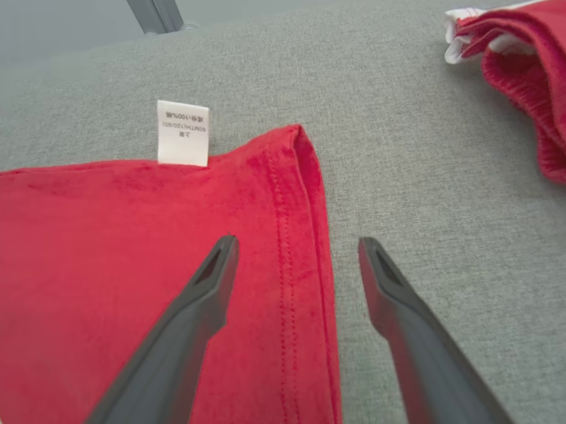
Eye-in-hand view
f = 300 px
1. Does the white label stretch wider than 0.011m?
Yes.
